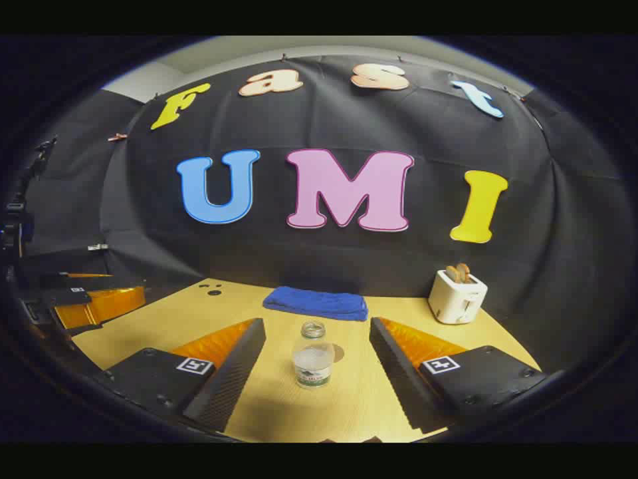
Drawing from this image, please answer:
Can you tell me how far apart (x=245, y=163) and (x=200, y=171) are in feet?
0.640

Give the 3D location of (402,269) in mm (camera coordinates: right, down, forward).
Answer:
(305, 115, 749)

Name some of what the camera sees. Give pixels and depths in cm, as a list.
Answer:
- white toaster [456, 297]: 57.3 cm
- folded blue towel [316, 303]: 73.1 cm
- small round brownish coaster [339, 353]: 48.8 cm

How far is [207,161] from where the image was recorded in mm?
712

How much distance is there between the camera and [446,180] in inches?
25.59

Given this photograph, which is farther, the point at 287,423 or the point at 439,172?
the point at 439,172

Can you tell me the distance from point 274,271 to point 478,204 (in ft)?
2.731

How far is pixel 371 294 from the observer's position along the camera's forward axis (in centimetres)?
79.2

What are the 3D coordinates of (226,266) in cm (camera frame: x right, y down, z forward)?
(-37.0, 11.6, 82.2)

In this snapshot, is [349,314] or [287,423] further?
[349,314]

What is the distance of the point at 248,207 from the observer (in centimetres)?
74.4

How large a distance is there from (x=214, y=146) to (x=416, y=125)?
73.7 centimetres

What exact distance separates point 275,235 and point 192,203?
14.64 inches

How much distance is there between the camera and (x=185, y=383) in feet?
0.173

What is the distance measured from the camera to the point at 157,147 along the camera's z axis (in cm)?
68.5

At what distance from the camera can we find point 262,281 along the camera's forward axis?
0.831m

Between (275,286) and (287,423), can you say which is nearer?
(287,423)

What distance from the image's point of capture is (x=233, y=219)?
2.495 ft
